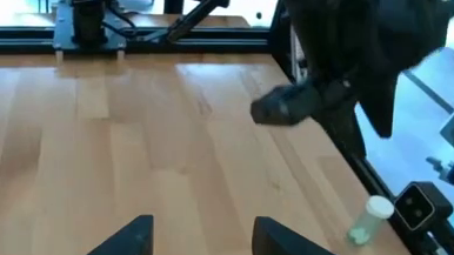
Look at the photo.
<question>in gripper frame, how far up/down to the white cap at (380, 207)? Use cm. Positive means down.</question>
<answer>13</answer>
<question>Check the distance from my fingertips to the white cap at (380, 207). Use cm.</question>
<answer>37</answer>
